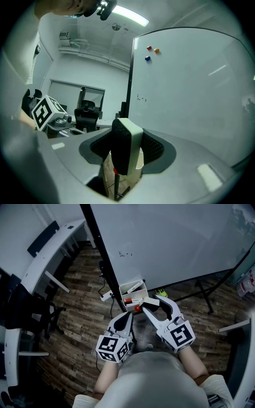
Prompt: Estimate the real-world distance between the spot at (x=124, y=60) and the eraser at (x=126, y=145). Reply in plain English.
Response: The straight-line distance between the spot at (x=124, y=60) and the eraser at (x=126, y=145) is 2.88 meters.

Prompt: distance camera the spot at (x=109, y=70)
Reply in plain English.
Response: The distance between the lens and the spot at (x=109, y=70) is 2.24 meters.

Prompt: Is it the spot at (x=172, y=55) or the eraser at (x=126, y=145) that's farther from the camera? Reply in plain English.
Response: Comparing the eraser at (x=126, y=145) and the spot at (x=172, y=55), the more distant object is the spot at (x=172, y=55).

